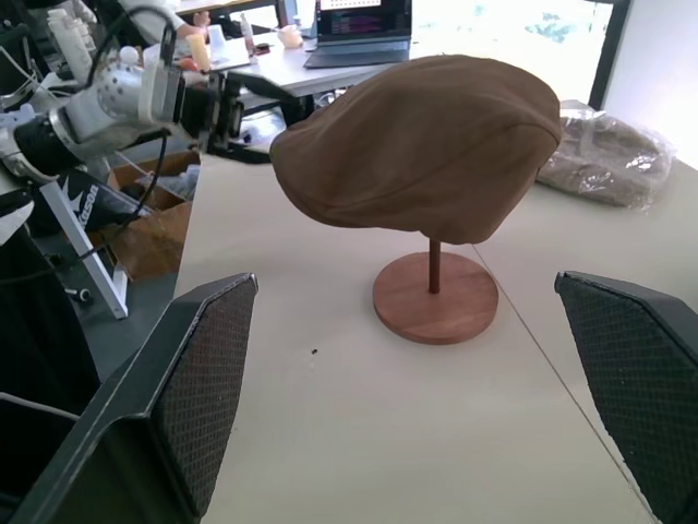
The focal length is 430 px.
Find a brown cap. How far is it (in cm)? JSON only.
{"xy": [432, 147], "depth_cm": 31.8}
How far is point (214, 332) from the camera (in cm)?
7.6
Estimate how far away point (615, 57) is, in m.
1.017
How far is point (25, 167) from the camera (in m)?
0.438
